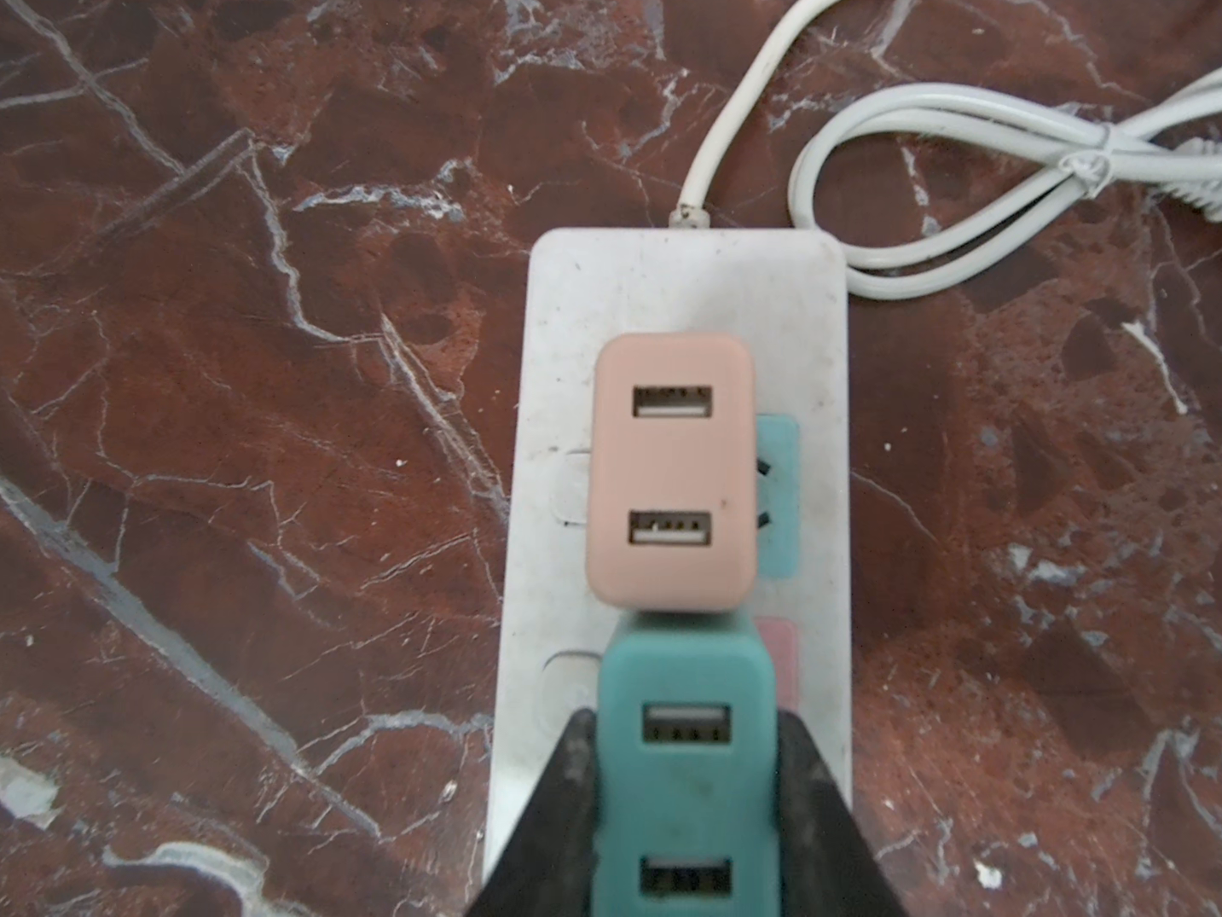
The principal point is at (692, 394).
**What is the 3D position of the power strip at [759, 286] relative to the camera, given as x, y, z in centimeters with axes x right, y down, z forward?**
(2.0, -2.7, 13.8)

**Assuming the axes x right, y down, z forward, what is the location of the plug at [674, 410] in centimeters relative to the camera?**
(-0.1, 0.0, 9.1)

